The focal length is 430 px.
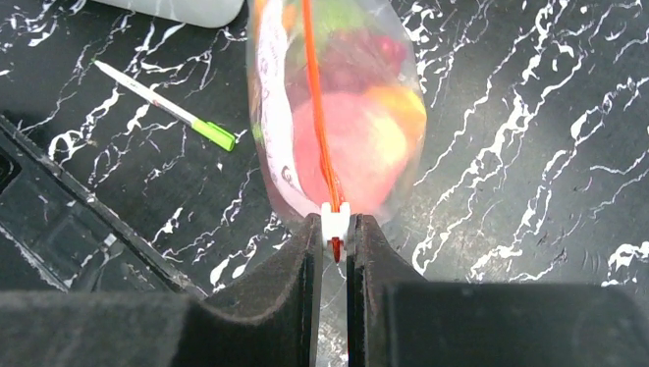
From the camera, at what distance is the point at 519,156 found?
1.259 ft

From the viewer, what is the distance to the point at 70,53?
44.6 cm

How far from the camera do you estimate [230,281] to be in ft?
1.301

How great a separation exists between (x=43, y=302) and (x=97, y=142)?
442 millimetres

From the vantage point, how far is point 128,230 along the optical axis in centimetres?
41.5

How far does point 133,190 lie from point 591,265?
0.430 meters

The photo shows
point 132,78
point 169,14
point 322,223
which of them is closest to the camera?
point 322,223

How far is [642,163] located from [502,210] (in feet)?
0.463

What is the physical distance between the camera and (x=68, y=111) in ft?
1.434

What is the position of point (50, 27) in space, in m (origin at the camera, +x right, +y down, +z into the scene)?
(-0.278, -0.159, 0.452)

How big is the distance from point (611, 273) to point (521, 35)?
239mm

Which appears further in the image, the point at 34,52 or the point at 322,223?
the point at 34,52

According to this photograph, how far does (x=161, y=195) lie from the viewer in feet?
1.362

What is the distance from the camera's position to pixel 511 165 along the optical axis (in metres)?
0.384

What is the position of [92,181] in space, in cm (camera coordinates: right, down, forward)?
(-22.0, -0.3, 42.4)

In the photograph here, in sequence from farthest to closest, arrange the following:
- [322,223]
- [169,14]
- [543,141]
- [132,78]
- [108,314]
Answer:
[132,78] > [169,14] > [543,141] > [322,223] > [108,314]

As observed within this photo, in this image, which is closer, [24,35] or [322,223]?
[322,223]

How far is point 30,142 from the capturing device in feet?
1.434

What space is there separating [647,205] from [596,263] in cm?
7.4

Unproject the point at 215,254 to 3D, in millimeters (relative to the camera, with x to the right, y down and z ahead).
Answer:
(-99, 65, 402)

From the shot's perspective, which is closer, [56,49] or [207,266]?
[207,266]

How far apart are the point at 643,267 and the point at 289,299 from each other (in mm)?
410

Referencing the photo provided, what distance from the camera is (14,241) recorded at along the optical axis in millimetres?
423
